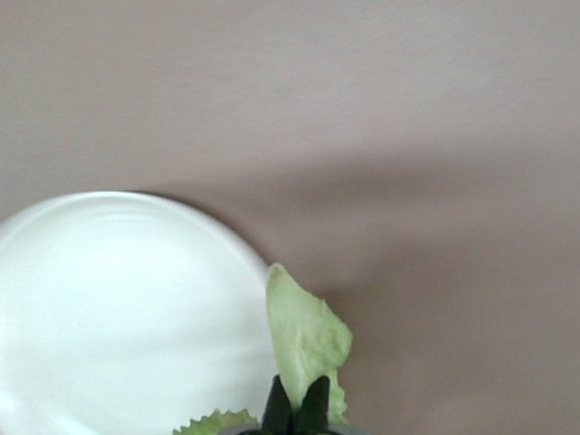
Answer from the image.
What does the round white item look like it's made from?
Smooth ceramic or plastic.

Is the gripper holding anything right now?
Yes, its dark fingertips seem to be holding a pale green leafy piece that looks like lettuce.

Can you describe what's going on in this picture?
A slightly blurry view shows part of a round white plate on a plain pinkish-brown surface. At the bottom, dark gripper tips meet a pale green, lettuce-like leaf, with another frilly green edge just to the left. Soft shadows fall across the surface on the right.

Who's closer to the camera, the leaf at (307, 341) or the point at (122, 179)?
The leaf at (307, 341)

